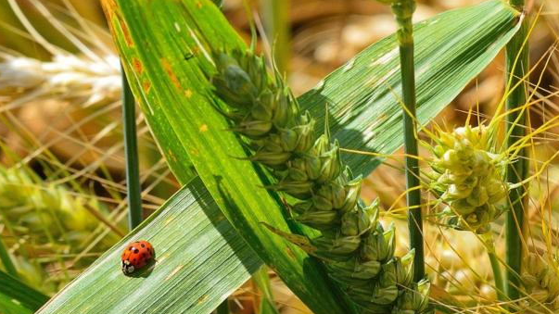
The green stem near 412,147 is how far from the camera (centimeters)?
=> 27.0 centimeters
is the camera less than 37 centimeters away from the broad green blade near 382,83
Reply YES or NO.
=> YES
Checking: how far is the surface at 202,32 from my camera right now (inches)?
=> 9.5 inches
